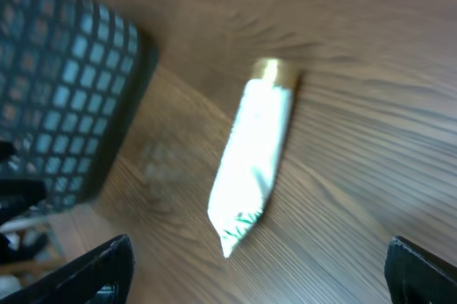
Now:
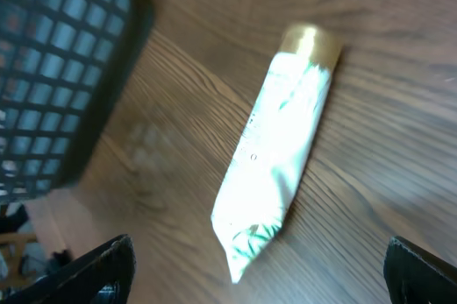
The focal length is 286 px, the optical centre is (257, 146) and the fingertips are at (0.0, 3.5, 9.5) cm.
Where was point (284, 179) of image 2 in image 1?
[262, 176]
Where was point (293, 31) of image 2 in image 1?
[259, 63]
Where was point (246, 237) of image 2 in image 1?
[234, 223]
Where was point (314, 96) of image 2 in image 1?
[279, 110]
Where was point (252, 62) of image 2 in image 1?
[235, 87]
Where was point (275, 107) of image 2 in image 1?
[250, 120]
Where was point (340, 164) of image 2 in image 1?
[305, 161]
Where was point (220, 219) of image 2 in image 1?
[213, 210]
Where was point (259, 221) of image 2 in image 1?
[243, 209]
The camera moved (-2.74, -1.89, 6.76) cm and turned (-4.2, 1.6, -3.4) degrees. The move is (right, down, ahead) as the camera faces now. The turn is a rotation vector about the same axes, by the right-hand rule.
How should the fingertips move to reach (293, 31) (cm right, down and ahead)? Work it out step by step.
Match in image 1: (259, 63)
Lens distortion: small
With the camera's turn undone = (259, 63) rotated by (4.2, -1.6, 3.4) degrees = (257, 40)
Disparity in x = 257 - 293 = -36 px
Pixels from centre = 257 - 257 = 0 px
Depth = (focal length * move right - pixels from centre * move ahead) / disparity = (286 * (-2.74) - 0 * 6.76) / (-36) = (-783.64 - 0) / (-36) = -783.64 / (-36) = 21.8 cm
Right of the camera = (x - centre x) * depth / focal length = (293 - 257) * 21.8 / 286 = 2.7 cm
Down from the camera = (y - centre y) * depth / focal length = (31 - 146) * 21.8 / 286 = -8.8 cm
Offset = (right, down, depth) - fingertips = (2.7, -8.8, 21.8) - (0.0, 3.5, 9.5) = (2.7, -12.3, 12.3) cm
Would the fingertips close on that exact spot? no
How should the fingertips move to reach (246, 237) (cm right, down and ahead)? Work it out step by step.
Match in image 1: (234, 223)
Lens distortion: small
With the camera's turn undone = (234, 223) rotated by (4.2, -1.6, 3.4) degrees = (223, 199)
Disparity in y = 199 - 237 = -38 px
Pixels from centre = 199 - 146 = 53 px
Depth = (focal length * move down - pixels from centre * move ahead) / disparity = (286 * (-1.89) - 53 * 6.76) / (-38) = (-540.54 - 358.28) / (-38) = -898.82 / (-38) = 23.7 cm
Right of the camera = (x - centre x) * depth / focal length = (246 - 257) * 23.7 / 286 = -0.9 cm
Down from the camera = (y - centre y) * depth / focal length = (237 - 146) * 23.7 / 286 = 7.5 cm
Offset = (right, down, depth) - fingertips = (-0.9, 7.5, 23.7) - (0.0, 3.5, 9.5) = (-0.9, 4.0, 14.2) cm
Would the fingertips close on that exact spot? no
